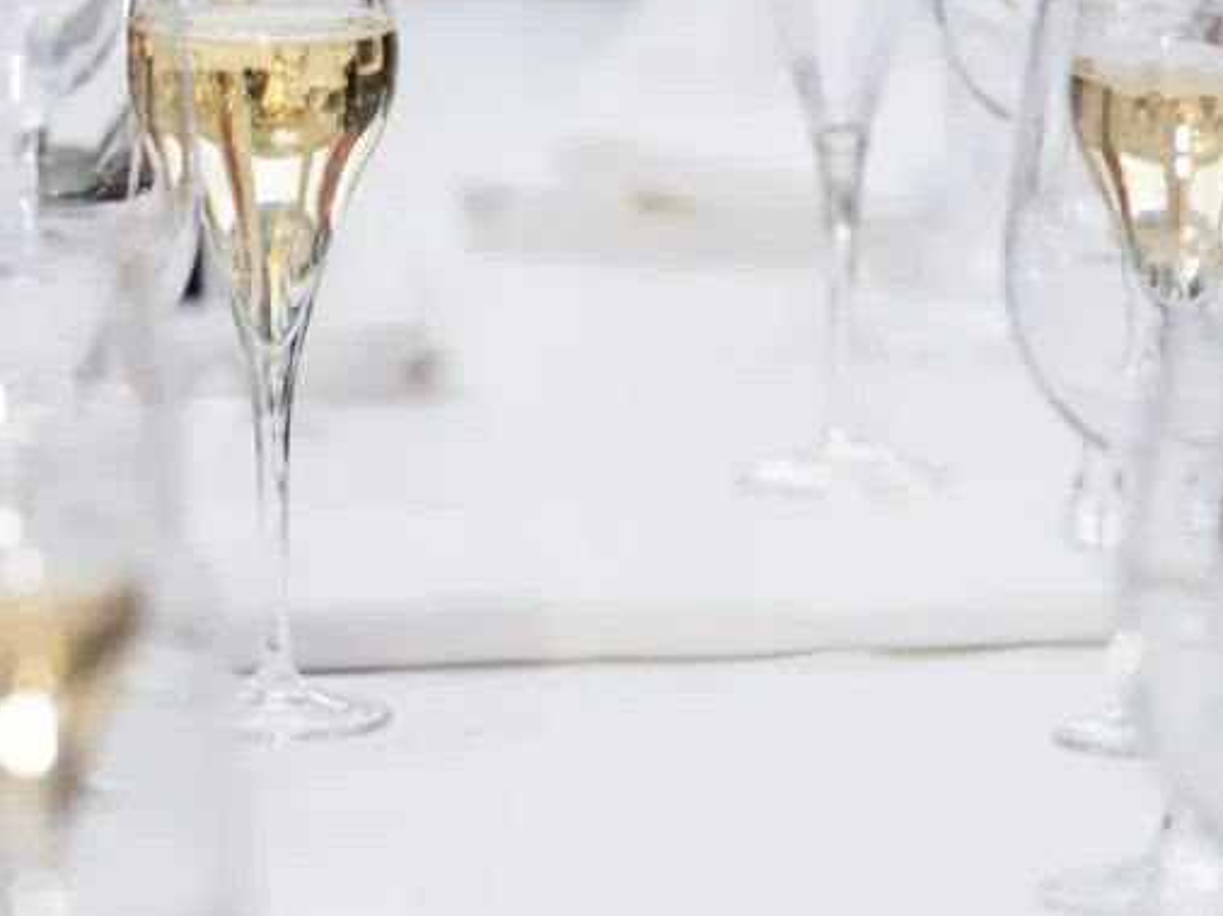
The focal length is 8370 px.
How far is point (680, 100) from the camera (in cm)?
269.9
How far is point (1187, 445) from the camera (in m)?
1.73
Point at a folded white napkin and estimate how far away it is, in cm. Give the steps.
Pixel: (706, 136)
Endpoints: (472, 187), (941, 97)
Size in pixels = √((941 − 472)² + (187 − 97)²) = 478 px
Real size ≈ 15.1 cm
Depth = focal length × real size / size in pixels = 8370 × 15.1 / 478 = 264.4 cm
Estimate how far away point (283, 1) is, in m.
2.04
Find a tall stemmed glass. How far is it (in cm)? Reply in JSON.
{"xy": [1183, 201], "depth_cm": 201.6}
